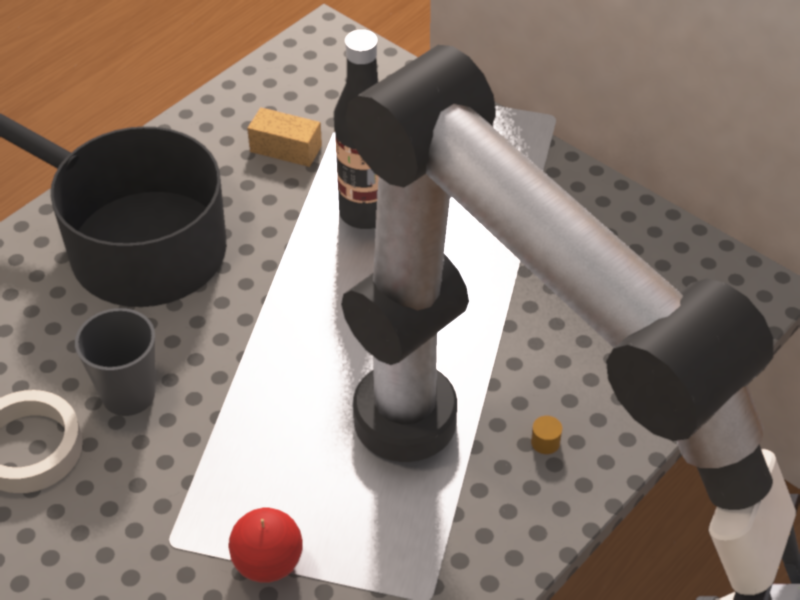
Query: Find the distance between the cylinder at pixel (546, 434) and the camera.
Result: The distance from the camera to the cylinder at pixel (546, 434) comes out to 4.3 ft.
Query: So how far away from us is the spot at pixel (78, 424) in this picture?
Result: The spot at pixel (78, 424) sits 4.4 ft from the camera.
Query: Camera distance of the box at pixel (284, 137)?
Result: The box at pixel (284, 137) appears at a camera distance of 5.1 ft.
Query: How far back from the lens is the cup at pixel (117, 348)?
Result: Along the camera's viewing axis, the cup at pixel (117, 348) is 4.5 ft out.
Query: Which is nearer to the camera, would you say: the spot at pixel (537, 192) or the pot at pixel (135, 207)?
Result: Looking at the spot at pixel (537, 192) and the pot at pixel (135, 207), the camera sits closer to the spot at pixel (537, 192).
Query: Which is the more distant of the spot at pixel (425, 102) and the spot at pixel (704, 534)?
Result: In this photo, of the spot at pixel (425, 102) and the spot at pixel (704, 534), the more distant one is the spot at pixel (704, 534).
